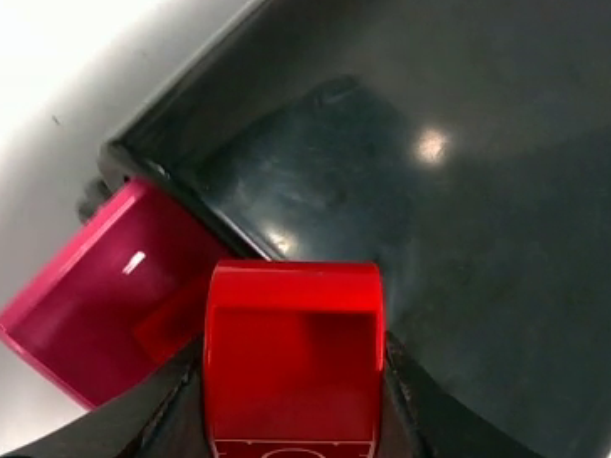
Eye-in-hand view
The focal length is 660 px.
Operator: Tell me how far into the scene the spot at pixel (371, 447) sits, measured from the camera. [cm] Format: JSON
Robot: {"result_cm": 12}
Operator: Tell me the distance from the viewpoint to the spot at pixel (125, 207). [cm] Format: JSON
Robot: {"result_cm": 18}
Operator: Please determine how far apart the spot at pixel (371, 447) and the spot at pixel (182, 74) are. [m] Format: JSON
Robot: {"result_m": 0.12}
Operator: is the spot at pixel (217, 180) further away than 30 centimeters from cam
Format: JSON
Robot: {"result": false}
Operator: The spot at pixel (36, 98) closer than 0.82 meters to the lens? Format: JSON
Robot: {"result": true}
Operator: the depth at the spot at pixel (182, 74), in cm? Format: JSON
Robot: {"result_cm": 19}
